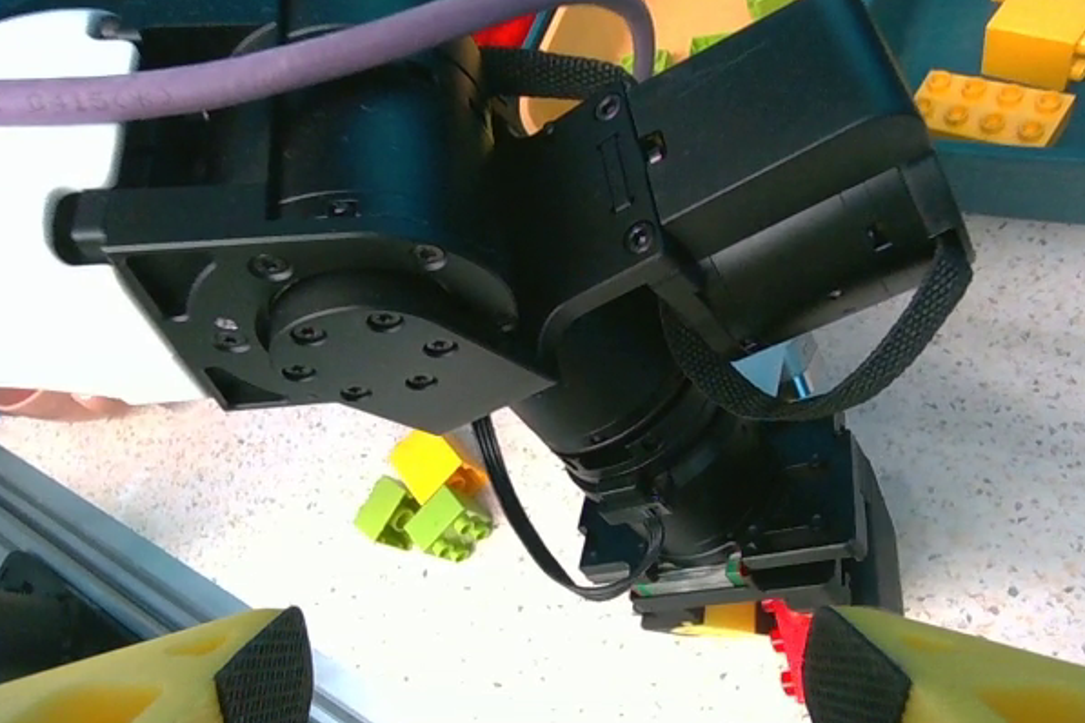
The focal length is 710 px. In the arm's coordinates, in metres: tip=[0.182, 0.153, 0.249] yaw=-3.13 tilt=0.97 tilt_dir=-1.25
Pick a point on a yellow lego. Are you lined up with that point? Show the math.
Yellow lego: pixel (1045, 35)
Where the gripper would land if lowered straight down: (798, 691)
Error right in the picture ≈ 0.153 m
Error up in the picture ≈ 0.264 m
Picture right, in the arm's axes = (cos(yaw), sin(yaw)) = (cos(-3.13), sin(-3.13)) = (-1.000, -0.012)
Picture up, in the arm's axes = (-sin(yaw), cos(yaw)) = (0.012, -1.000)
Move = error right × picture right + error up × picture up = 0.153 × (-1.000, -0.012) + 0.264 × (0.012, -1.000) = (-0.150, -0.266) m
Target = tip + move = (0.182, 0.153) + (-0.150, -0.266) = (0.032, -0.113) m
Distance to move = √((-0.150)² + (-0.266)²) = 0.305 m
Lined up (within 0.02 m)? 0.305 ≥ 0.02, so no
